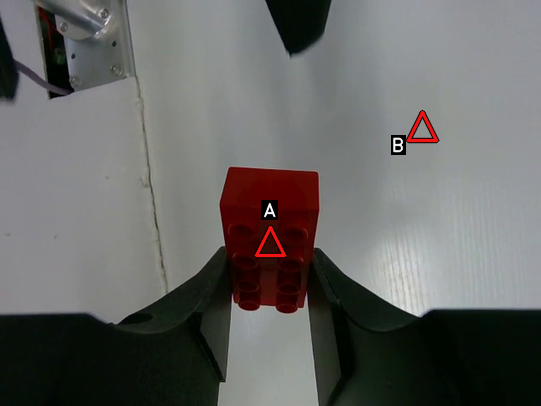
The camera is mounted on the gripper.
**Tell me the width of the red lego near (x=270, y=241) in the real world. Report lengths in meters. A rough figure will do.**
0.03 m

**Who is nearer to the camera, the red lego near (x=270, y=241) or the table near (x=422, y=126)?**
the red lego

